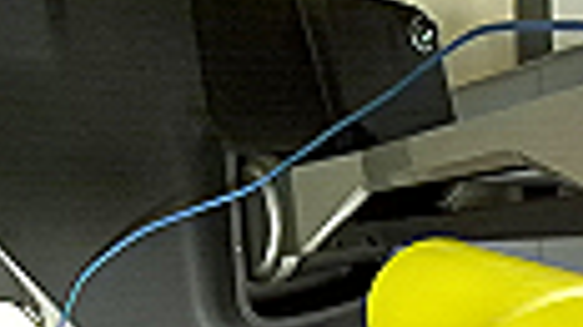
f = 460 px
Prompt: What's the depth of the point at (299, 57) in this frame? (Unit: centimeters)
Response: 61.3 cm

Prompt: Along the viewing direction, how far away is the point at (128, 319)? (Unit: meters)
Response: 0.389 m

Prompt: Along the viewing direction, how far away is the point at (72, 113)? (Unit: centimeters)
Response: 41.3 cm

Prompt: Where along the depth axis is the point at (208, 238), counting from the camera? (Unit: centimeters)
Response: 42.2 cm

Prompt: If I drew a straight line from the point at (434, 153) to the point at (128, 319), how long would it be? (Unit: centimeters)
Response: 28.8 cm

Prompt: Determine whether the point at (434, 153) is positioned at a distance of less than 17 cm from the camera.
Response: no

